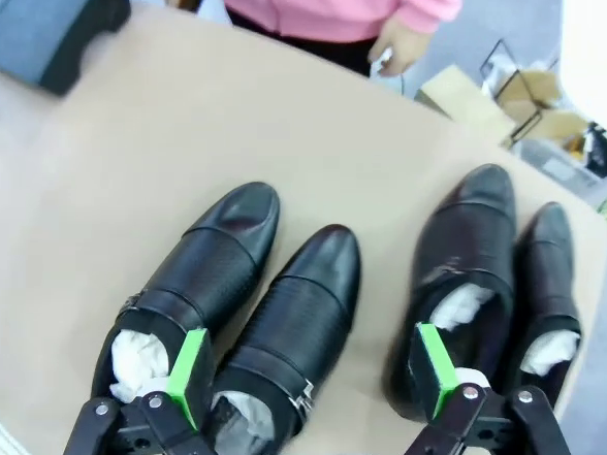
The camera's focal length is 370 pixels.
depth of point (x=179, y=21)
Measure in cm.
around 44.7 cm
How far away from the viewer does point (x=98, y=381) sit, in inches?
around 10.1 in
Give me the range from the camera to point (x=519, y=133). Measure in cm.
around 121.4 cm
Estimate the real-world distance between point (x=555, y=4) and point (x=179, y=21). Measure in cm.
around 264.2 cm
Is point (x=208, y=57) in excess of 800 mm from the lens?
no
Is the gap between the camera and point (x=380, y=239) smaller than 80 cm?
yes
